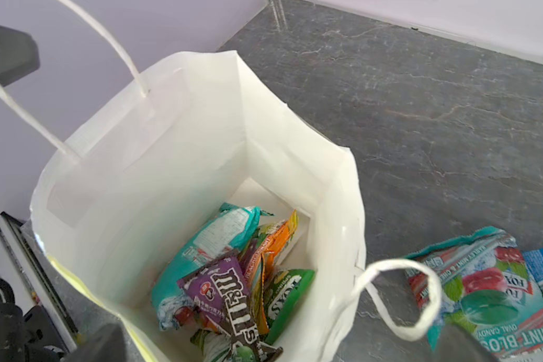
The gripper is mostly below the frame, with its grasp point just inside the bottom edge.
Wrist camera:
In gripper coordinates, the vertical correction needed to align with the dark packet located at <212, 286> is 15.9 cm down.
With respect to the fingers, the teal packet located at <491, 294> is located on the right.
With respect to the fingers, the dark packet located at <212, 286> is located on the left.
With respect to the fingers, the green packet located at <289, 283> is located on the right.
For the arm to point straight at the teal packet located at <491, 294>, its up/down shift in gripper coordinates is 20.0 cm down.
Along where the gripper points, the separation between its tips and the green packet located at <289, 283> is 18.9 cm.
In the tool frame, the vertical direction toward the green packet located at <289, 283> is down.
